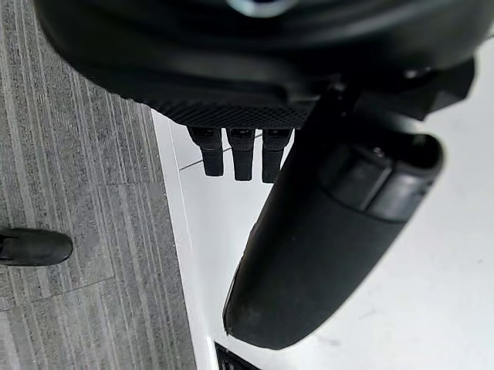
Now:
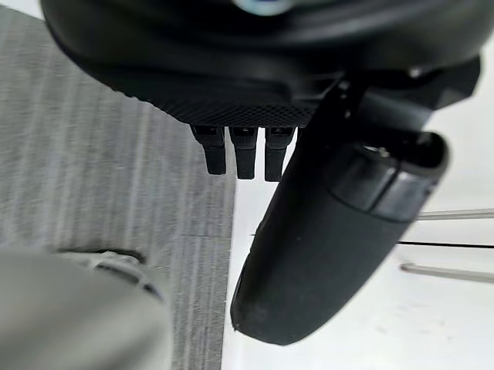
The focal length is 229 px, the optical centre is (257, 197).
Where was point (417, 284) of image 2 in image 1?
hidden
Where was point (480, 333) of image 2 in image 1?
hidden
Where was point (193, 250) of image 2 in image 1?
[119, 199]
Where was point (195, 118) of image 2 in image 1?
on the gripper
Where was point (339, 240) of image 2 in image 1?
on the gripper
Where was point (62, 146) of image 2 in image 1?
out of view
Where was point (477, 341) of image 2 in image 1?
hidden
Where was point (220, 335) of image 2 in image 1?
[176, 278]
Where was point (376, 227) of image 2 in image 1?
on the gripper
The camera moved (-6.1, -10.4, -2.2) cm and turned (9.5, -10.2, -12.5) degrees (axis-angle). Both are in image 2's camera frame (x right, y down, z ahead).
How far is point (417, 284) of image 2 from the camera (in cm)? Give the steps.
Same point in image 1: hidden, so can't triangulate
Estimated depth ≈ 28.4 cm
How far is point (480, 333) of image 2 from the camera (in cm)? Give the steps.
Same point in image 1: hidden, so can't triangulate
Estimated depth ≈ 22.9 cm
